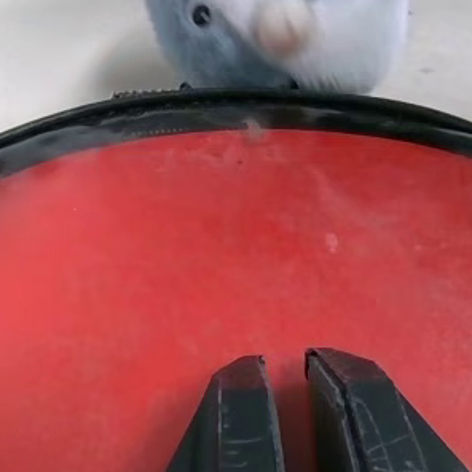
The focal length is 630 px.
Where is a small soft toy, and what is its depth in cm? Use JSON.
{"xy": [260, 2], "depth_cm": 14.9}
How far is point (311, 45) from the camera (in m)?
0.153
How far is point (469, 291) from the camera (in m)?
0.121
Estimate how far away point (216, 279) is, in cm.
12.7
